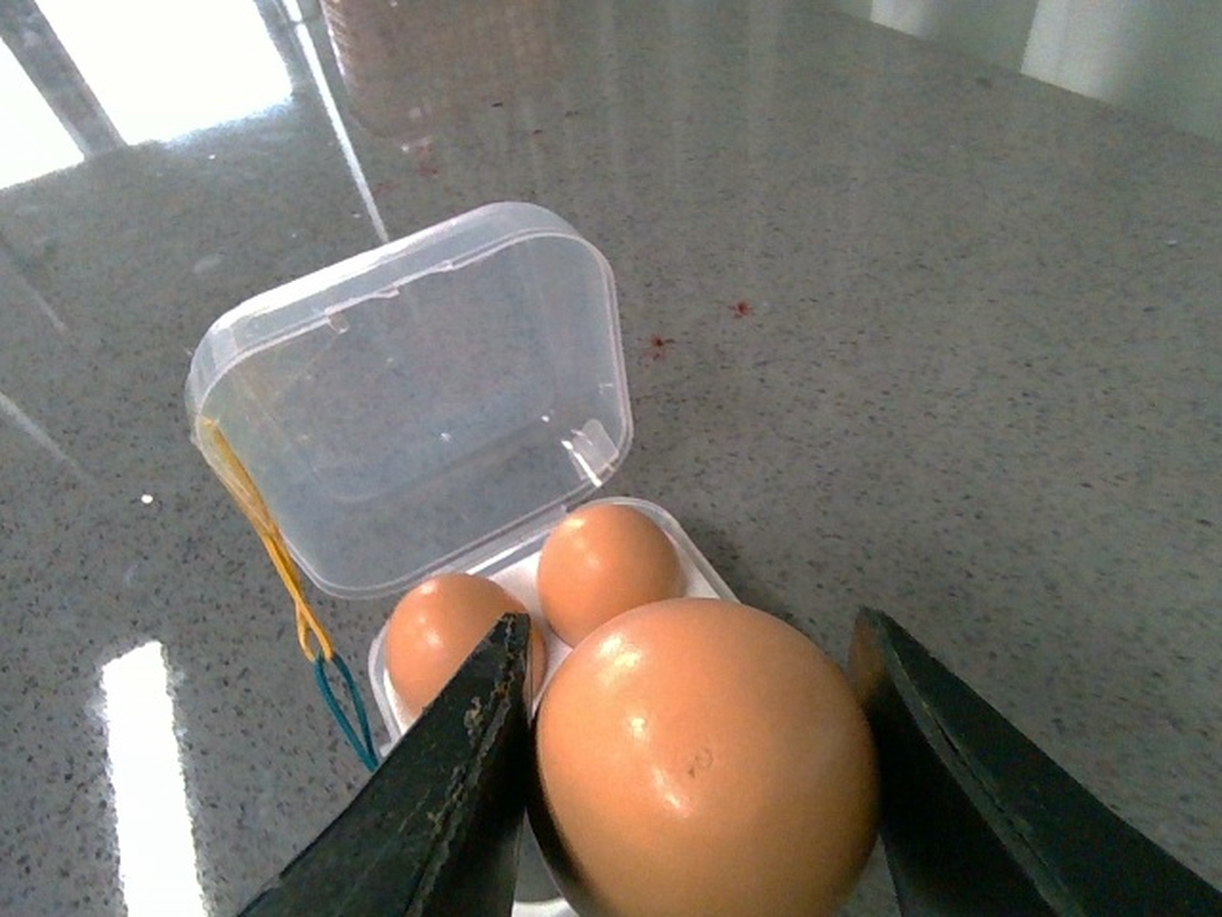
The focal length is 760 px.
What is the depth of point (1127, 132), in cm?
43.5
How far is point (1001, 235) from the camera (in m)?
0.382
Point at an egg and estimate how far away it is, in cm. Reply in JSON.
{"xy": [707, 763], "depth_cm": 7.3}
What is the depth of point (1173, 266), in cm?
34.8
